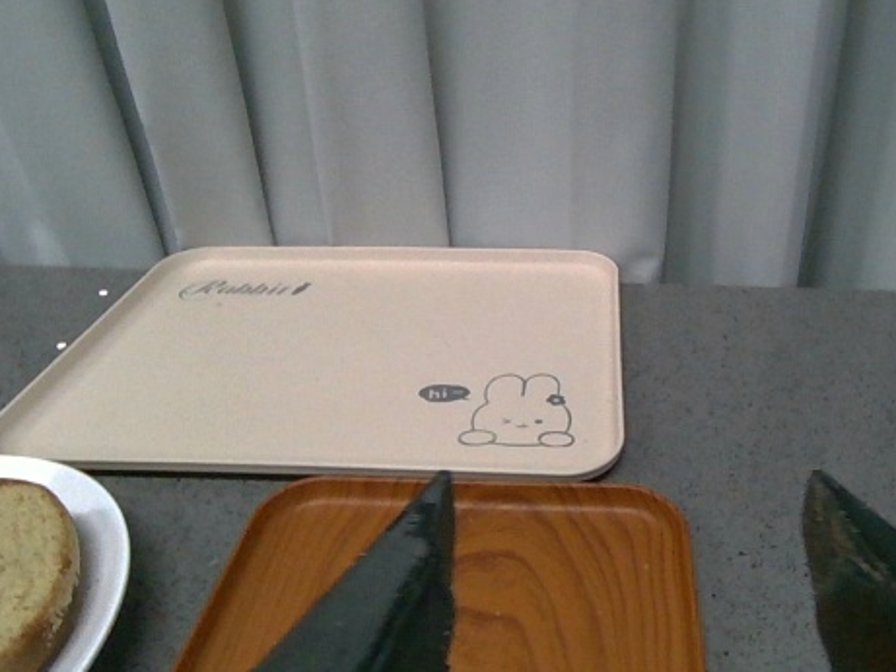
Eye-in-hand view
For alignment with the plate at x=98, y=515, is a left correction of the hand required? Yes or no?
yes
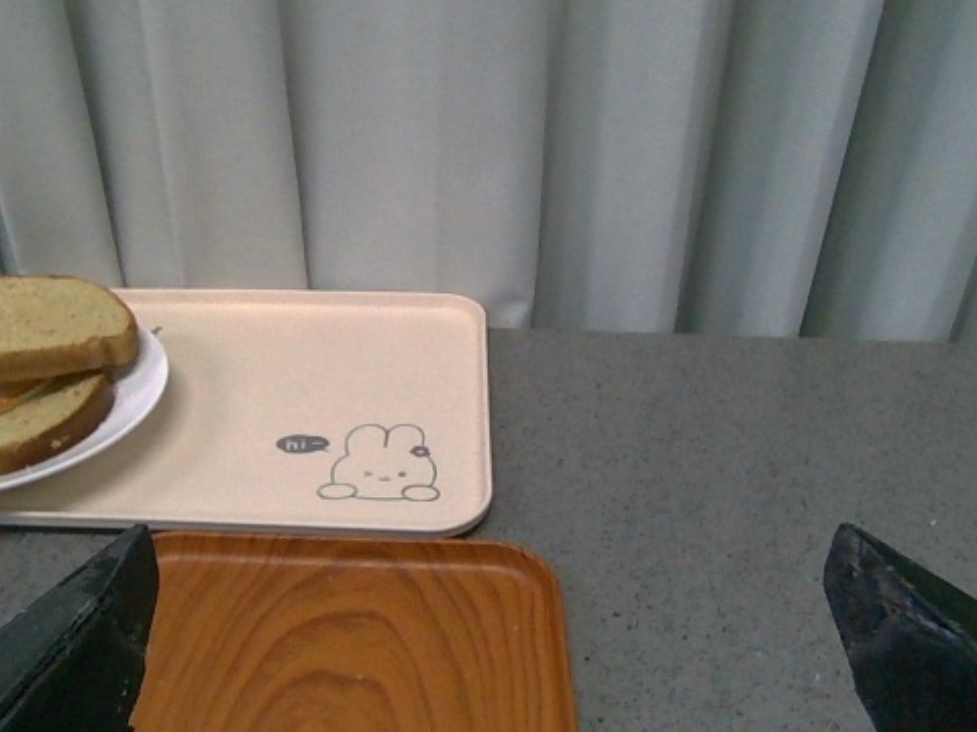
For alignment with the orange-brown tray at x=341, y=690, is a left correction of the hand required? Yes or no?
yes
